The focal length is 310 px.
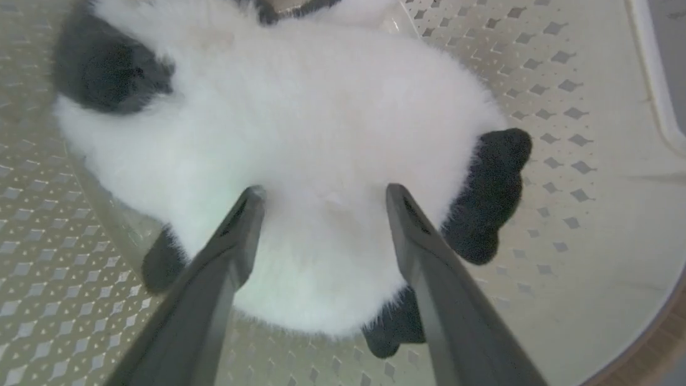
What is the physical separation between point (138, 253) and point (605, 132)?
0.276 m

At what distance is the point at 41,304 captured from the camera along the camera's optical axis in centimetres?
13.8

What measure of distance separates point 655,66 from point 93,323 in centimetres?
28.2

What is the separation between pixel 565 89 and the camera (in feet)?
0.465

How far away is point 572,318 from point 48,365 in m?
0.231

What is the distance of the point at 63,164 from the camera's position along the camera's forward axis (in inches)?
6.61

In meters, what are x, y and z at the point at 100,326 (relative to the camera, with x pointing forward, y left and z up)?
(0.160, 0.134, -0.074)

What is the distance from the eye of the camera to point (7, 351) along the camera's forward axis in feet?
0.389

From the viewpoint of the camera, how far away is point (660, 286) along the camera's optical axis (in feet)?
0.365

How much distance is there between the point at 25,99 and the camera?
5.63 inches

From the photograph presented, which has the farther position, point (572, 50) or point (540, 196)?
point (540, 196)

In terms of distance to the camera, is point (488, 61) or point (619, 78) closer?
point (619, 78)

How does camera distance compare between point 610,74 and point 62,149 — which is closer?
point 610,74

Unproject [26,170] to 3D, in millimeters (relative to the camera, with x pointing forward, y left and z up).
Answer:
(146, 167, 12)

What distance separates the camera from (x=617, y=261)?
0.414ft

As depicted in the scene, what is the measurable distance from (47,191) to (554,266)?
0.867 feet

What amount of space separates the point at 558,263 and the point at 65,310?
0.244 meters

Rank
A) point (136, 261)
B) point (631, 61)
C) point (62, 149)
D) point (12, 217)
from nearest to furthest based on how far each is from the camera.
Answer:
1. point (631, 61)
2. point (12, 217)
3. point (62, 149)
4. point (136, 261)

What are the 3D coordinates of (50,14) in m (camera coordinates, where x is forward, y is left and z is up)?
(0.125, 0.137, 0.084)

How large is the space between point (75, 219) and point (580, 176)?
27.4 cm

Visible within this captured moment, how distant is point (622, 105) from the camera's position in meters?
0.121

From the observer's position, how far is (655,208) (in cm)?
11.6

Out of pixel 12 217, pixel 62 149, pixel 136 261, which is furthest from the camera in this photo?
pixel 136 261
